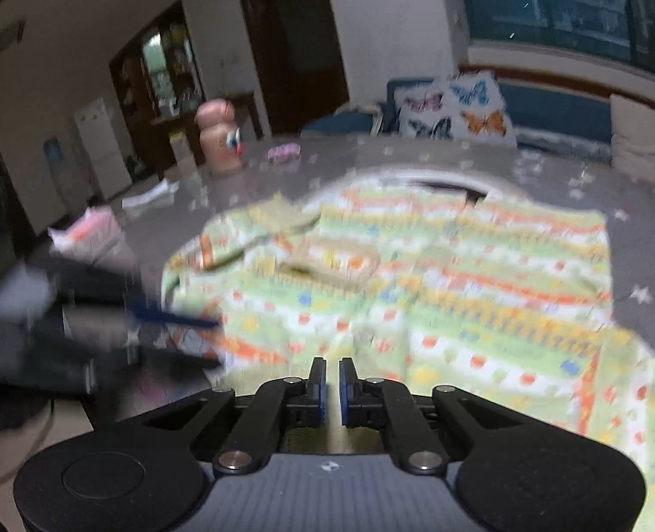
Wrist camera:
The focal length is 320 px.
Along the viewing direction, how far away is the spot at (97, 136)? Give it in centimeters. Approx. 339.3 cm
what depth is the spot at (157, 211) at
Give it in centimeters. Approx. 54.6 cm
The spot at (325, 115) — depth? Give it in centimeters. Approx. 251.5 cm
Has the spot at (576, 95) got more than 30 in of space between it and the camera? Yes
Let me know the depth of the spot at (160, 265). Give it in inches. Approx. 14.3 in
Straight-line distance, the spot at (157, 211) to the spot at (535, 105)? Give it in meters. Approx. 1.816 m
